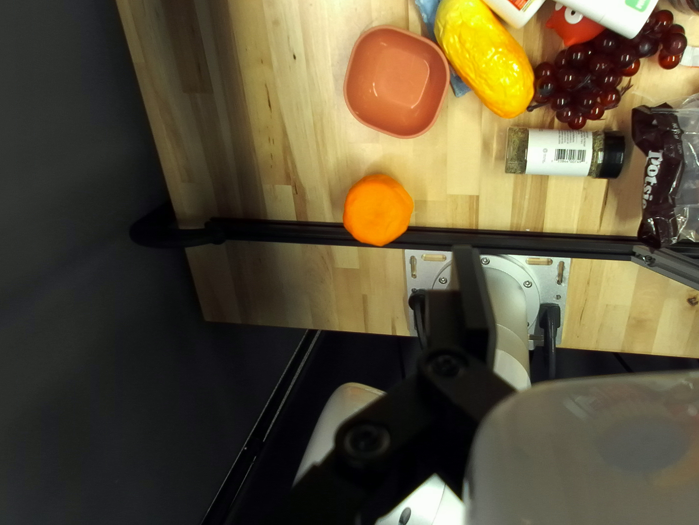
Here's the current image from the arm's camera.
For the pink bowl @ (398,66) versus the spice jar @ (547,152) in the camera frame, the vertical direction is up.
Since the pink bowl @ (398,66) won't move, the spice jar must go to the left in the image to meet it.
